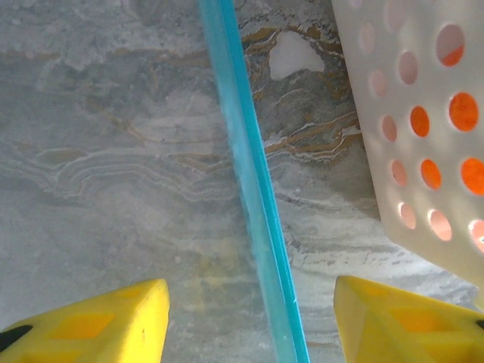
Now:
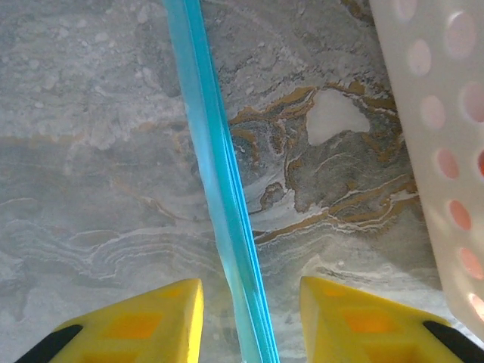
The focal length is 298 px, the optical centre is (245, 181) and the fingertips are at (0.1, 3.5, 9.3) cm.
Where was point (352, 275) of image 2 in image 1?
[308, 202]
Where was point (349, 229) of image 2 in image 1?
[305, 158]
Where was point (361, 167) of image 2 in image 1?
[316, 102]
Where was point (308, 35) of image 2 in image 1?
out of view
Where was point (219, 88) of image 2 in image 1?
[193, 22]
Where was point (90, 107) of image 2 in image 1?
[68, 28]
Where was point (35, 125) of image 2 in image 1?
[10, 40]
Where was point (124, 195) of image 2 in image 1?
[95, 115]
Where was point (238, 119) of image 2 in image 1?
[207, 52]
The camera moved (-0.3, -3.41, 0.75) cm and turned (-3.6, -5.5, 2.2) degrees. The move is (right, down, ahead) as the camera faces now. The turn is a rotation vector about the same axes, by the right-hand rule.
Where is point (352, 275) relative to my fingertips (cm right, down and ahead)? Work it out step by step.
In image 1: (308, 202)
Lens distortion: small
Corrected for the turn = (308, 202) rotated by (3.6, 5.5, -2.2) degrees = (339, 180)
Disparity in y = 180 − 275 = -95 px
Pixels from centre = 180 − 181 = -1 px
Depth = (focal length × move down − pixels from centre × move ahead) ÷ disparity = (298 × (-3.41) − (-1) × 0.75) ÷ (-95) = (-1016.18 − (-0.75)) ÷ (-95) = -1015.43 ÷ (-95) = 10.7 cm
Right of the camera = (x − centre x) × depth ÷ focal length = (352 − 245) × 10.7 ÷ 298 = 3.8 cm
Down from the camera = (y − centre y) × depth ÷ focal length = (275 − 181) × 10.7 ÷ 298 = 3.4 cm
Offset = (right, down, depth) − fingertips = (3.8, 3.4, 10.7) − (0.1, 3.5, 9.3) = (3.7, -0.1, 1.4) cm
Between the fingers? maybe
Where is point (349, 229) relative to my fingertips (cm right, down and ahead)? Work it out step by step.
In image 1: (305, 158)
Lens distortion: small
Corrected for the turn = (305, 158) rotated by (3.6, 5.5, -2.2) degrees = (335, 135)
Disparity in y = 135 − 229 = -94 px
Pixels from centre = 135 − 181 = -46 px
Depth = (focal length × move down − pixels from centre × move ahead) ÷ disparity = (298 × (-3.41) − (-46) × 0.75) ÷ (-94) = (-1016.18 − (-34.5)) ÷ (-94) = -981.68 ÷ (-94) = 10.4 cm
Right of the camera = (x − centre x) × depth ÷ focal length = (349 − 245) × 10.4 ÷ 298 = 3.6 cm
Down from the camera = (y − centre y) × depth ÷ focal length = (229 − 181) × 10.4 ÷ 298 = 1.7 cm
Offset = (right, down, depth) − fingertips = (3.6, 1.7, 10.4) − (0.1, 3.5, 9.3) = (3.5, -1.8, 1.1) cm
Between the fingers? no
